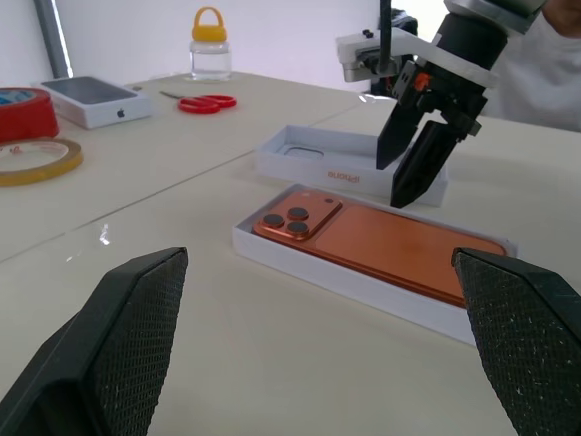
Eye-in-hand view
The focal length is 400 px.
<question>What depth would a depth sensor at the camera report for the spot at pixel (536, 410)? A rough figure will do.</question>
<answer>~70 mm</answer>
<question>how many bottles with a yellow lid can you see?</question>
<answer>there's just one.</answer>
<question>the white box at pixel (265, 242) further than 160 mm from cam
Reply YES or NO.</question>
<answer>YES</answer>
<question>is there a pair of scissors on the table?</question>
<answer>yes, there's a pair lying toward the back of the table.</answer>
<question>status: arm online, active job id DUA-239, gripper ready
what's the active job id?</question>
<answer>it's DUA-239</answer>
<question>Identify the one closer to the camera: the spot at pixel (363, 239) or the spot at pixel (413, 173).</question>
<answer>The spot at pixel (363, 239)</answer>
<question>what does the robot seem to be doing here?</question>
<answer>it looks like it's unboxing or packing up a phone.</answer>
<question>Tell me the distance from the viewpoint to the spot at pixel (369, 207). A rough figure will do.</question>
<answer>~292 mm</answer>
